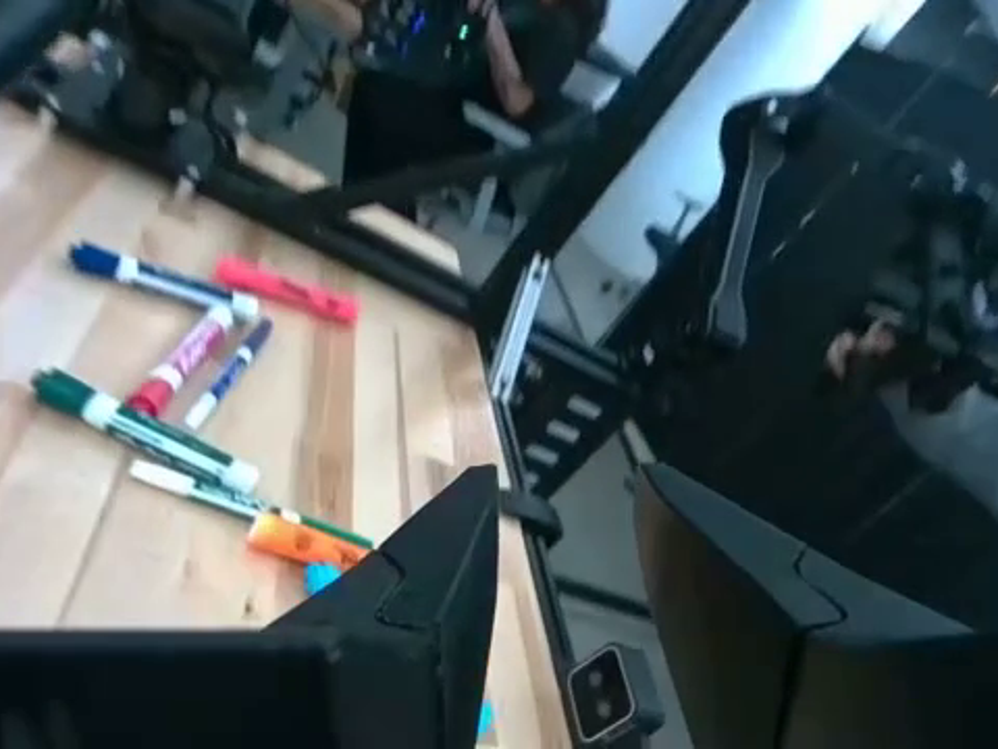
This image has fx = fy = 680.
Suppose the blue-capped marker located at (98, 261) gets flicked horizontally so it leaves the picture as soon as possible. Does it go right or left?
left
Relative to the green marker located at (65, 394), which way, right or left in the camera view, is the gripper's sideways misalignment?
right
If the picture were flipped upside down, would the blue-capped marker located at (98, 261) be below the green marker located at (65, 394)?
yes
